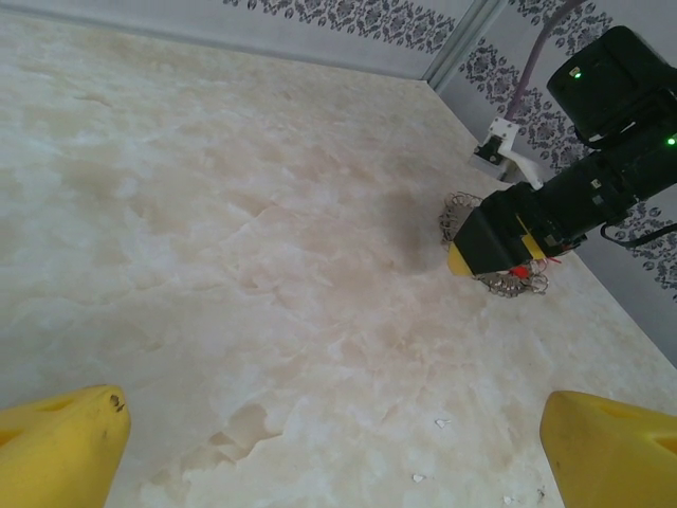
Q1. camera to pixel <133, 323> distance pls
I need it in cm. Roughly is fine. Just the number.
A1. 26

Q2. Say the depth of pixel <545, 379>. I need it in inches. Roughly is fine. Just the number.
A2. 17

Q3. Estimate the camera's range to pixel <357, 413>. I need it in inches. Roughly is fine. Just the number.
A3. 12

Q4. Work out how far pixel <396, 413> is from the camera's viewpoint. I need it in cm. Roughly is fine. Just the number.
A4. 31

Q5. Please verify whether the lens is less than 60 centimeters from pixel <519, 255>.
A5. yes

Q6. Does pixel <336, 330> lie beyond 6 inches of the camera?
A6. yes

